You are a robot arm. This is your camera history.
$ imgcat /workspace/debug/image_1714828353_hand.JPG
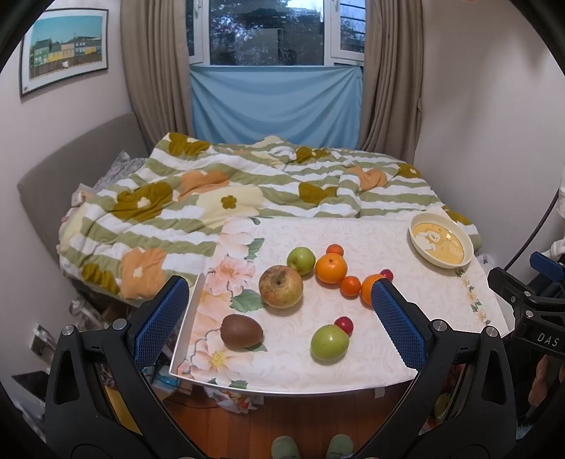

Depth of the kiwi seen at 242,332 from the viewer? 278 millimetres
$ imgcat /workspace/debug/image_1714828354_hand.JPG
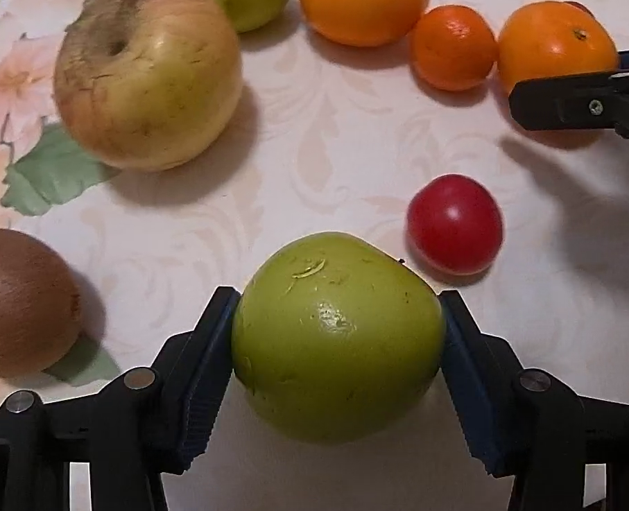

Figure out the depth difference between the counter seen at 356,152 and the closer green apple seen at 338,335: 71 millimetres
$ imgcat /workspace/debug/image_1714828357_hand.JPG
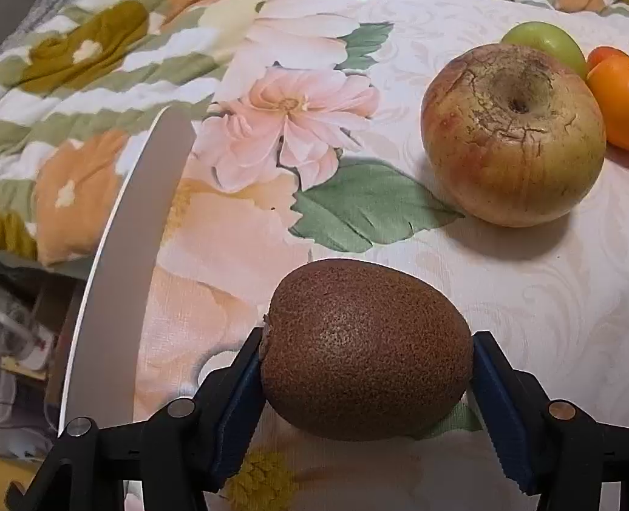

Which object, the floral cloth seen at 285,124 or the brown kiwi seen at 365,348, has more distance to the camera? The floral cloth
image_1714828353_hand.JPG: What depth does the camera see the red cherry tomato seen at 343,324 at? 296 millimetres
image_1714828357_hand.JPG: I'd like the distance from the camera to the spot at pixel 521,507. 90 millimetres
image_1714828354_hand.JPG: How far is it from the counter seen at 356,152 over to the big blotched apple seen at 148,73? 84 millimetres
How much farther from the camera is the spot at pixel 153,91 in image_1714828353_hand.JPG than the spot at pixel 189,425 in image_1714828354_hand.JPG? 1092 millimetres
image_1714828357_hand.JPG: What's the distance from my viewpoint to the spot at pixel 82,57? 602 millimetres
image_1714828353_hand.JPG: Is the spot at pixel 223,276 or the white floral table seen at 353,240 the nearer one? The spot at pixel 223,276
